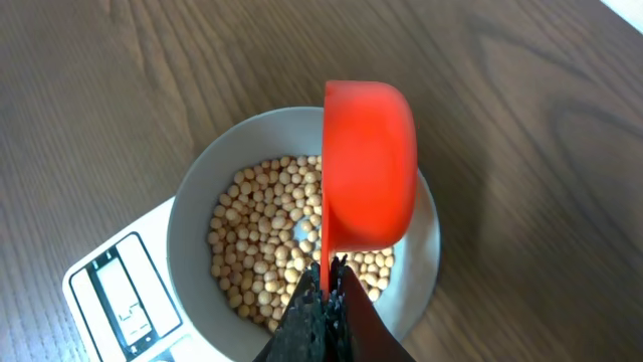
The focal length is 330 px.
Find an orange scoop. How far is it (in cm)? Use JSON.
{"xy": [369, 152], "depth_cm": 9.4}
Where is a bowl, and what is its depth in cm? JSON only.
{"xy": [279, 132], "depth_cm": 17.0}
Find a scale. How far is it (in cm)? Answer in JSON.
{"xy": [133, 323], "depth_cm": 19.6}
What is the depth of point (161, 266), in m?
0.201
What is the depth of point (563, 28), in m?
0.267
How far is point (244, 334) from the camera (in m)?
0.149
